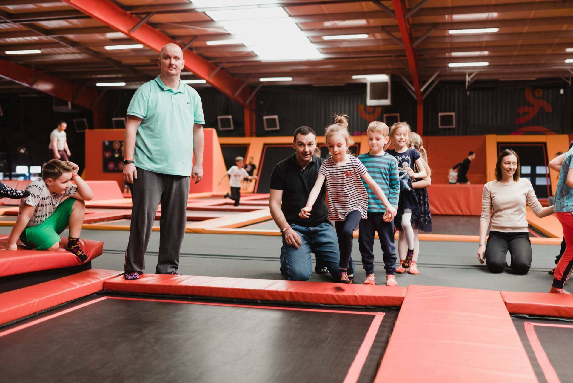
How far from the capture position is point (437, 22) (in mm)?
9047

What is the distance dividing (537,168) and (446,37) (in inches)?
195

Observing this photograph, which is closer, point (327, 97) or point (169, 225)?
point (169, 225)

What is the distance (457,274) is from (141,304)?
195 centimetres

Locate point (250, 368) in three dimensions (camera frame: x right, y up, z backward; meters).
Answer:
(-0.11, -0.54, -1.42)

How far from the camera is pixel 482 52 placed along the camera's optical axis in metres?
11.1

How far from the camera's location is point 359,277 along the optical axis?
113 inches

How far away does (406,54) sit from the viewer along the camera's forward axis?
11.3m

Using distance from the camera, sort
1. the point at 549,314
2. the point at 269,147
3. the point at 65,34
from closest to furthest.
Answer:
the point at 549,314, the point at 65,34, the point at 269,147

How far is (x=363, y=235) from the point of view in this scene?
262 cm

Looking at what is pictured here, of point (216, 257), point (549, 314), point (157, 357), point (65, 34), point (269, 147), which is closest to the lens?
point (157, 357)

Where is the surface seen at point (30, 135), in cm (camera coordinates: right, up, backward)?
(-937, 205, -1688)

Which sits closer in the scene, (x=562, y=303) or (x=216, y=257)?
(x=562, y=303)

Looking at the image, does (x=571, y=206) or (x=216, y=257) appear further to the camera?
(x=216, y=257)

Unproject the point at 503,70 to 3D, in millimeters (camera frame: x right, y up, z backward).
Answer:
(5793, 3221, -12328)

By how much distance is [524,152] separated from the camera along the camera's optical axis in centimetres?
1262

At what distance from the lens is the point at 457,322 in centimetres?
174

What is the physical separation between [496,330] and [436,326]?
207mm

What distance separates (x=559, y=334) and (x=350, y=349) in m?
0.82

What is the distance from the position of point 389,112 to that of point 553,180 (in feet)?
15.9

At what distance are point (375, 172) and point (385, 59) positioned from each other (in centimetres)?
987

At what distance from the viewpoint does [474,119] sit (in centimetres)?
1371

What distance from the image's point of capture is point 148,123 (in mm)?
2484
